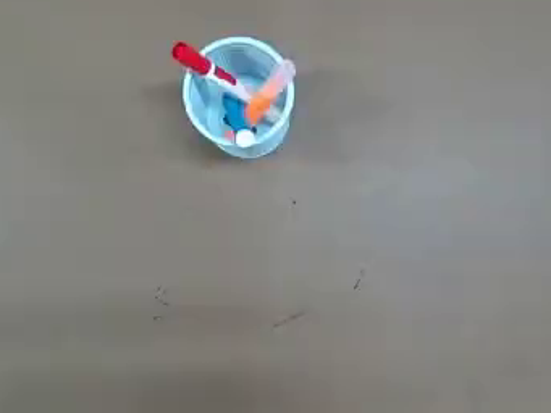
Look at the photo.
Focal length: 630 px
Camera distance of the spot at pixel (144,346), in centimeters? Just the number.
61.5
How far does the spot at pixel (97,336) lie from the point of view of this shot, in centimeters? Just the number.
61.9
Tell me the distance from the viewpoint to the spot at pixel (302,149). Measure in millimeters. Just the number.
617
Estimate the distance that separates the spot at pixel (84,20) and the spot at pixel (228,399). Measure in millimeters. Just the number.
395
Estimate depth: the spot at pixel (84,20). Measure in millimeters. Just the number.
638
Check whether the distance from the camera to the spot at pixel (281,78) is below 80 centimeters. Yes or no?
yes
